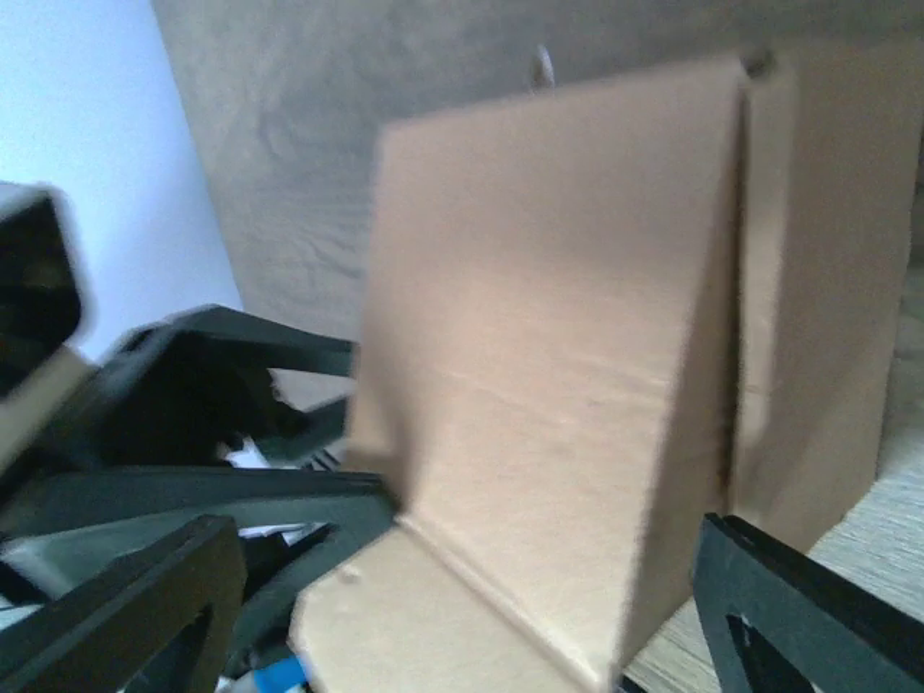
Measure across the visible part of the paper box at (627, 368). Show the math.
Real size ~ 12.8 cm
Edge pixels: (365, 329), (881, 407)
Size in the image = sqrt((881 - 365)**2 + (407 - 329)**2) = 522 px
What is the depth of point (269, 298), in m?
0.535
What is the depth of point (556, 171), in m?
0.102
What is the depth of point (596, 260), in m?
0.096
